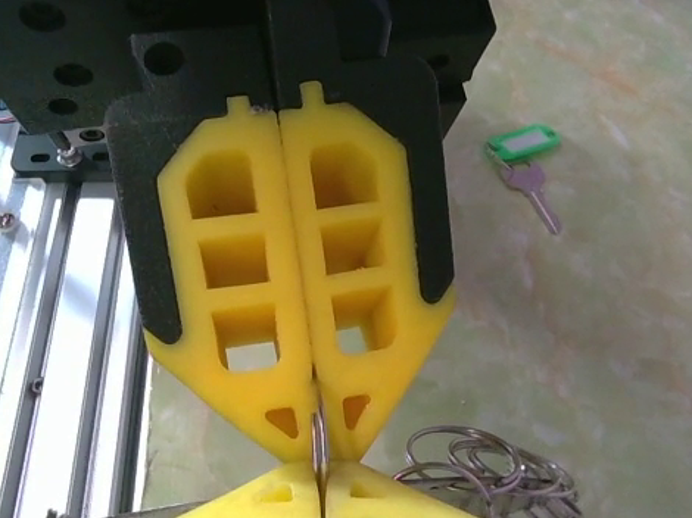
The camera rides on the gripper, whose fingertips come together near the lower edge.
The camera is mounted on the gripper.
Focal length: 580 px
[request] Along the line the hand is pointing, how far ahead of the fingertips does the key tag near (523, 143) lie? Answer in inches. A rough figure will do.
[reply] around 11 in
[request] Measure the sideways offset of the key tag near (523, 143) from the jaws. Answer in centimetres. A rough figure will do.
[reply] right by 12 cm
